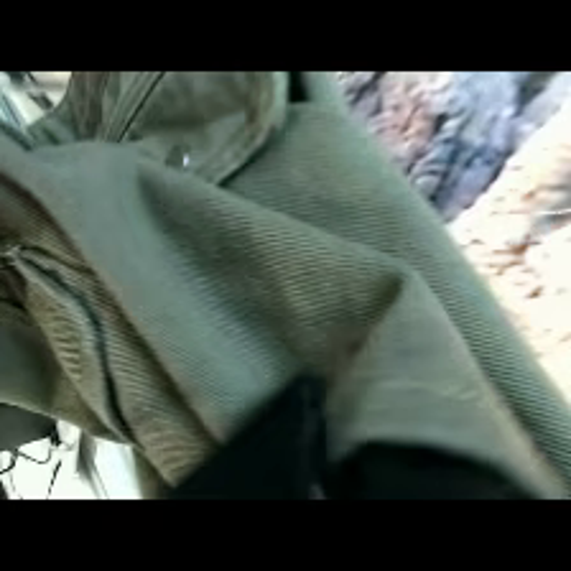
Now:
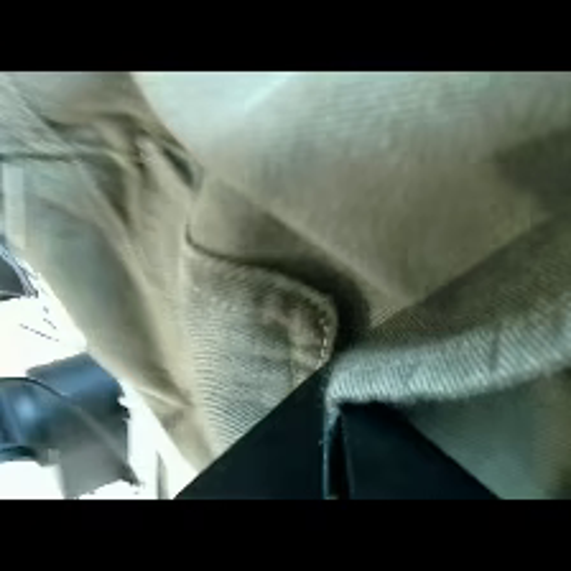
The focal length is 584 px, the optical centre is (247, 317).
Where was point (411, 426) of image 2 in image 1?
on the gripper
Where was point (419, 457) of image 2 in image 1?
on the gripper
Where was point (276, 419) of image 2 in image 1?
on the gripper
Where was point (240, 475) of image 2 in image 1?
on the gripper
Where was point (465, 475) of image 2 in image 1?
on the gripper
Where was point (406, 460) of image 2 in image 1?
on the gripper
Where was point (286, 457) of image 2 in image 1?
on the gripper
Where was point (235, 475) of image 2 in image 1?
on the gripper
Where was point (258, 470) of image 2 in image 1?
on the gripper
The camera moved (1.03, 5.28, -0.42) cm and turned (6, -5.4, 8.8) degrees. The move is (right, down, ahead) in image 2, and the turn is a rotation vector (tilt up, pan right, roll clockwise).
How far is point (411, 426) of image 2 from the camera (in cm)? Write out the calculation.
Match in image 1: it moves with the camera, so can't triangulate
Depth by eye ≈ 12.4 cm
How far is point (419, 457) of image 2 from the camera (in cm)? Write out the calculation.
Match in image 1: it moves with the camera, so can't triangulate
Depth by eye ≈ 10.9 cm
